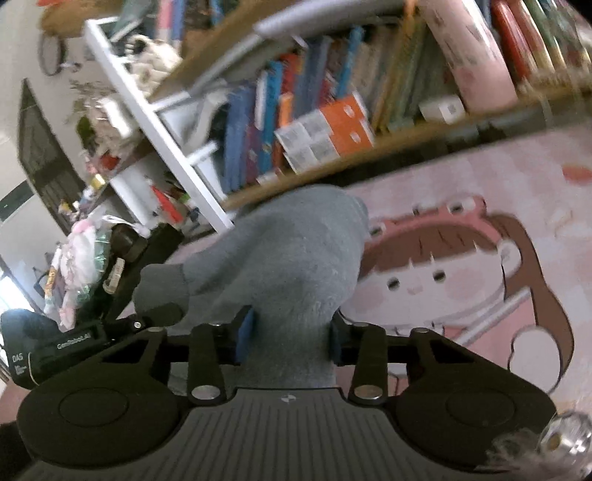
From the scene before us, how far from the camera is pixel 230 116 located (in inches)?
19.98

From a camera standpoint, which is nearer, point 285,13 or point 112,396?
point 112,396

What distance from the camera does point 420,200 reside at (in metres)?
0.27

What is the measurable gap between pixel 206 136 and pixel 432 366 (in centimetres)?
54.8

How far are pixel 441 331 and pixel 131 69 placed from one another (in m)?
0.66

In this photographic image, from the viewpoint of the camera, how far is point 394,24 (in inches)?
11.48

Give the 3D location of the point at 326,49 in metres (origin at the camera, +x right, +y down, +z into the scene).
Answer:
(0.063, -0.311, 0.354)

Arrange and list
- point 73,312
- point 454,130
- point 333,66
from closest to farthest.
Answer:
point 454,130 < point 333,66 < point 73,312

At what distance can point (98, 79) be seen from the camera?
0.62 metres

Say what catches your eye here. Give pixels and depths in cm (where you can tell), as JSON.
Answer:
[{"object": "white shelf post", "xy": [166, 140], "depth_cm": 48.9}, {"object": "grey sweater", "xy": [289, 259]}, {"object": "cartoon girl", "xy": [444, 281], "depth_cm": 17.3}]

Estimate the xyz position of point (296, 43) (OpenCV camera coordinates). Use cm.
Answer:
(1.7, -32.5, 35.6)

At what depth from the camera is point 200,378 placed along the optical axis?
62 millimetres

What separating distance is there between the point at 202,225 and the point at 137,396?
72.3cm

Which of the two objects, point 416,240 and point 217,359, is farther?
point 416,240

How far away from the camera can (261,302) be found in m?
0.13

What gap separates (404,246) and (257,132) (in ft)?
1.27

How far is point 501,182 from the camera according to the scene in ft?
0.69

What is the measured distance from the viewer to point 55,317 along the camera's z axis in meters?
0.58
